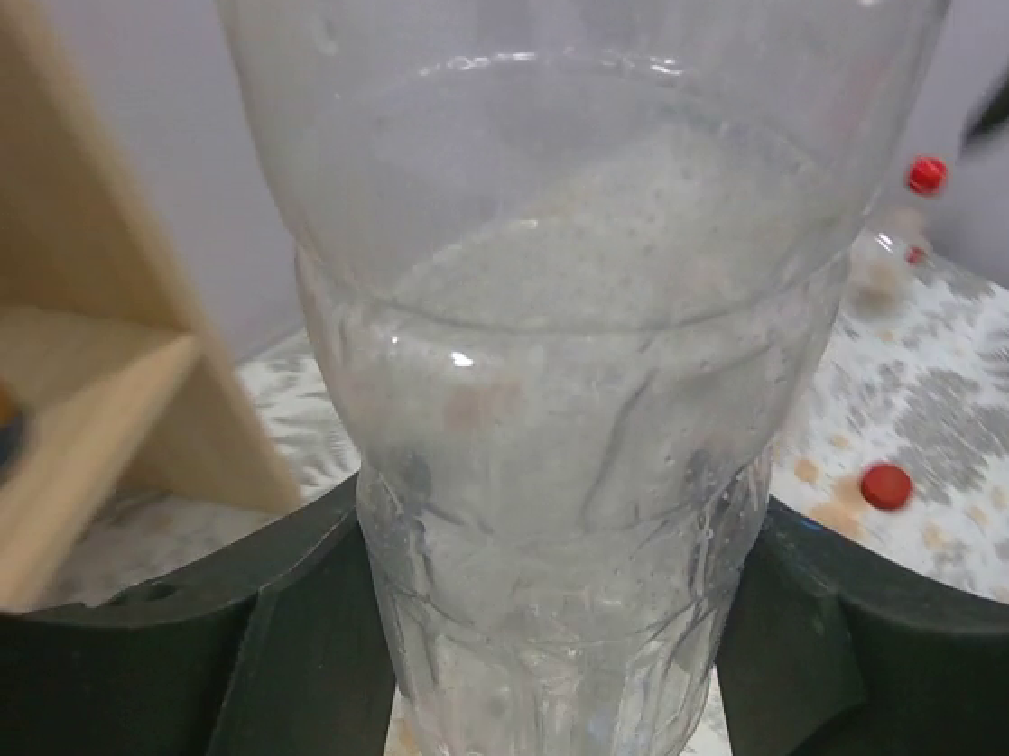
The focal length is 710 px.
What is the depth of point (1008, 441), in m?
0.601
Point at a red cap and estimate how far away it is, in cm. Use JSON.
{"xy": [885, 486], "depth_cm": 55.9}
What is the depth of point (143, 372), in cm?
36.7
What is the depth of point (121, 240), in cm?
33.1
